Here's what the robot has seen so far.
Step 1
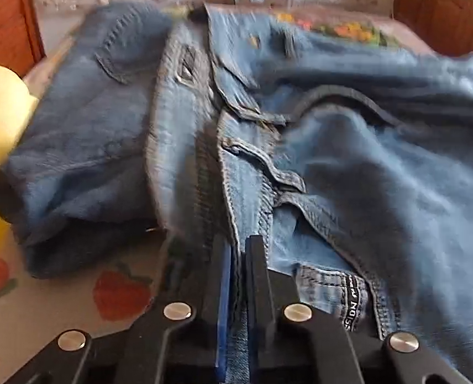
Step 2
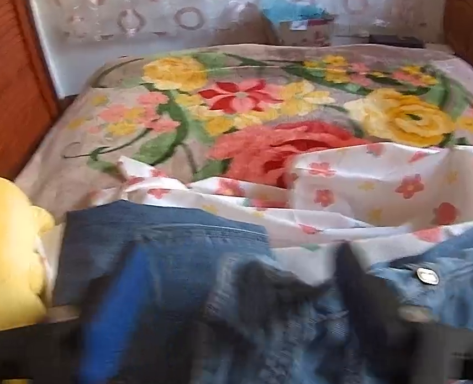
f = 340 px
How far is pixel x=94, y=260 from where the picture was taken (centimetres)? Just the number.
18.3
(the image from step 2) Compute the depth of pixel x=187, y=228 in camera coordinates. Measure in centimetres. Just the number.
20.4
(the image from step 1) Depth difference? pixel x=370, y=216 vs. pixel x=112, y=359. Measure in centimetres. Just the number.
11.2
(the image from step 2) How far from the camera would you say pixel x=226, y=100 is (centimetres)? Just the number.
88.0
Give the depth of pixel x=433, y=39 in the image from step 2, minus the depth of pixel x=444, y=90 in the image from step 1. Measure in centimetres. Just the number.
140.7
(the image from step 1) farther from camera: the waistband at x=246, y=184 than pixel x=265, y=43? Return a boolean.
False
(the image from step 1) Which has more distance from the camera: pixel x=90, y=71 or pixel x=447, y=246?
pixel x=90, y=71
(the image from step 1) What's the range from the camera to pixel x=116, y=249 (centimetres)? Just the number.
19.0
